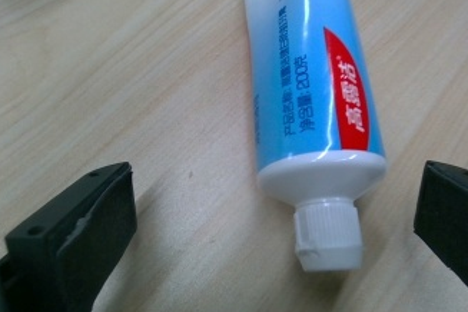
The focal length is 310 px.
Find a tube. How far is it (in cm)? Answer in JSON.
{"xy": [321, 159], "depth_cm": 7.9}
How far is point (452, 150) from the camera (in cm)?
12.4
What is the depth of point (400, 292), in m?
0.102
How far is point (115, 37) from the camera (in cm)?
13.2
